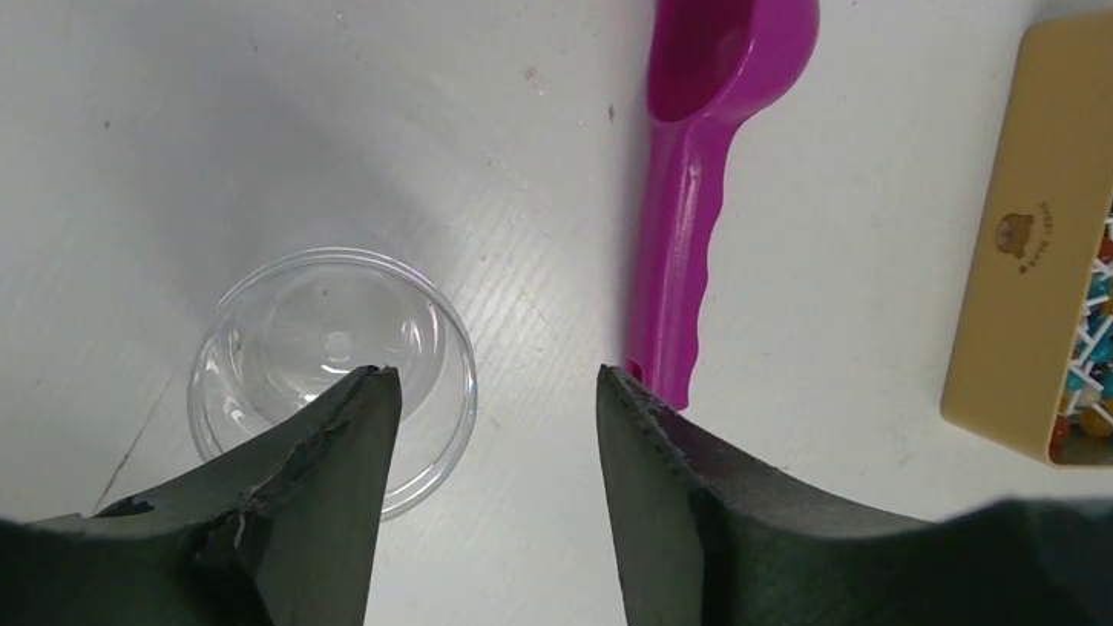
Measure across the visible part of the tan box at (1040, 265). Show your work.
Real size ≈ 18.5 cm
Opposite edges: (1040, 25), (1040, 459)
Apparent size = 459 - 25 = 434 px
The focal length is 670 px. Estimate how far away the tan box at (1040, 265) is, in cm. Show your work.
Depth = focal length * real size / apparent size = 670 * 18.5 / 434 = 28.6 cm
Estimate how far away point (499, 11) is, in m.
0.242
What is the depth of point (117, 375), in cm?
23.7
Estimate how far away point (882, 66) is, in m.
0.280
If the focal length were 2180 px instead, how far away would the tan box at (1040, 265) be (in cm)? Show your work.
Depth = focal length * real size / apparent size = 2180 * 18.5 / 434 = 92.9 cm
